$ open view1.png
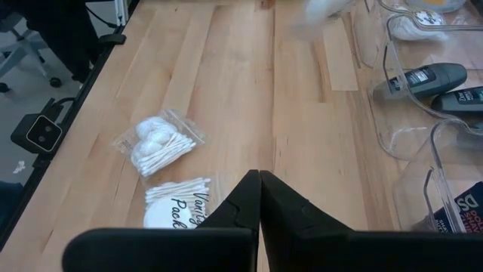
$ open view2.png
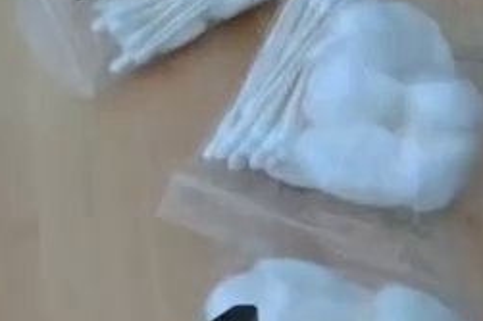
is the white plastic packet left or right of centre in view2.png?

Right.

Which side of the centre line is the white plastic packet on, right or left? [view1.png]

Left.

